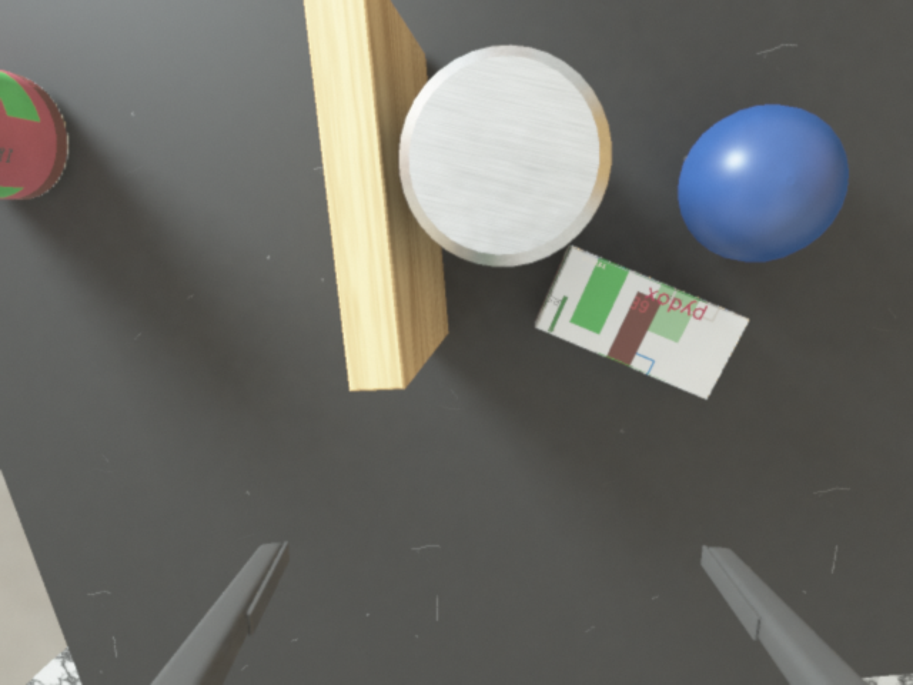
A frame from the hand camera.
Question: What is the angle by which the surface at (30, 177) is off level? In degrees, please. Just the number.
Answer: 90

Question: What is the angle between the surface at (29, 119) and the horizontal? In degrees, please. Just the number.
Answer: 90

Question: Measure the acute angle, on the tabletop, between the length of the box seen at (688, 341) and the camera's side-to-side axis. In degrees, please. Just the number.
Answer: 22

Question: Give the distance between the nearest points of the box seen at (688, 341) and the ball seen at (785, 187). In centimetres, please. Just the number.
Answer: 2.2

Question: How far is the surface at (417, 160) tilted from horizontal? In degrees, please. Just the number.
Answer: 1

